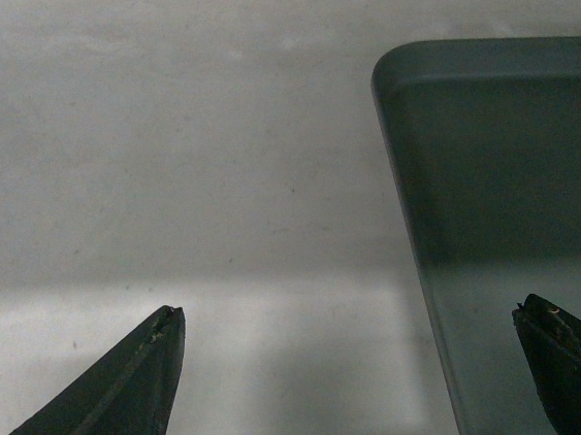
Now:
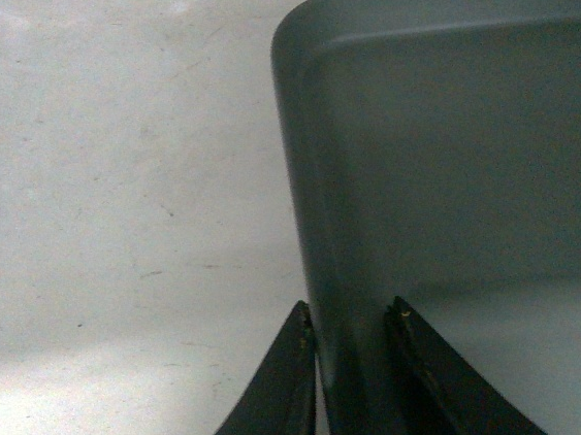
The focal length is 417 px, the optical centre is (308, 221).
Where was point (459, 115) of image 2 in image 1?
[503, 142]
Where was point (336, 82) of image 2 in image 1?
[409, 114]
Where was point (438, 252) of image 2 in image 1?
[492, 232]
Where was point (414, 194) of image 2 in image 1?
[472, 194]
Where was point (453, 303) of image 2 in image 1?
[506, 267]
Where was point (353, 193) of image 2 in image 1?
[426, 190]
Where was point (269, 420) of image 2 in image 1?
on the gripper
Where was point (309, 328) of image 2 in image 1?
on the gripper
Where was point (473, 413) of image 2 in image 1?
on the gripper
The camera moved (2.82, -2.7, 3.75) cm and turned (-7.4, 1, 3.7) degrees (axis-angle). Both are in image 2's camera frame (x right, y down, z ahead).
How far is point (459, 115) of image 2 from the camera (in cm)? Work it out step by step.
In image 1: (503, 142)
Lens distortion: small
Without the rotation = (503, 142) rotated by (7.4, -1, -3.7) degrees = (494, 73)
Shift in y = 73 - 115 = -42 px
Pixels from centre = 73 - 221 = -148 px
Depth = (focal length * move down - pixels from centre * move ahead) / shift = (417 * (-2.7) - (-148) * 3.75) / (-42) = (-1125.9 - (-555)) / (-42) = -570.9 / (-42) = 13.6 cm
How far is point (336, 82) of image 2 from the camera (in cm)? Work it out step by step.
In image 1: (409, 114)
Lens distortion: small
Without the rotation = (409, 114) rotated by (7.4, -1, -3.7) degrees = (396, 48)
Shift in x = 396 - 336 = 60 px
Pixels from centre = 396 - 308 = 88 px
Depth = (focal length * move right - pixels from centre * move ahead) / shift = (417 * 2.82 - 88 * 3.75) / 60 = (1175.94 - 330) / 60 = 845.94 / 60 = 14.1 cm
